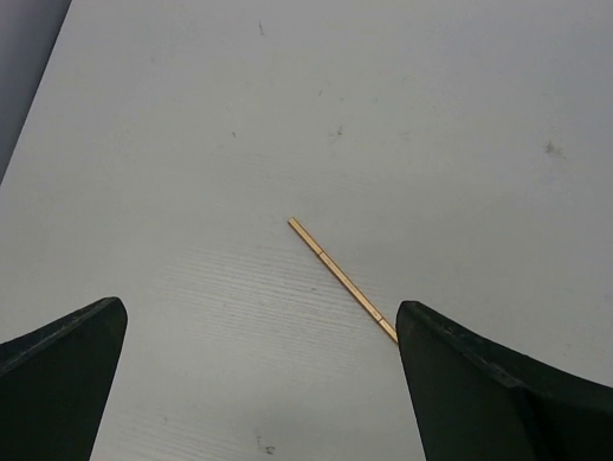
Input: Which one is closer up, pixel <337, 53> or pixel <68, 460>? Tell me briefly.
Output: Going with pixel <68, 460>.
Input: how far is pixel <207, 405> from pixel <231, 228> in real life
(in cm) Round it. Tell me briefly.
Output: That's roughly 15 centimeters.
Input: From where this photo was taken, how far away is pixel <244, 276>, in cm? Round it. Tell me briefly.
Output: That's 38 centimeters.
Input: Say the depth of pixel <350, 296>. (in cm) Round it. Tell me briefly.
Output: 38 centimeters from the camera.
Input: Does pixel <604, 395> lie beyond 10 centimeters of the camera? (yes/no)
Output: no
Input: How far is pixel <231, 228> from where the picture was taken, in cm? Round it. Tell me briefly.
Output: The camera is 40 centimeters from pixel <231, 228>.
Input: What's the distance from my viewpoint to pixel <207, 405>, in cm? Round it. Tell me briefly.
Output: 35 centimeters.
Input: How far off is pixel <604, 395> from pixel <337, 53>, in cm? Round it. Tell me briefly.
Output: About 42 centimeters apart.
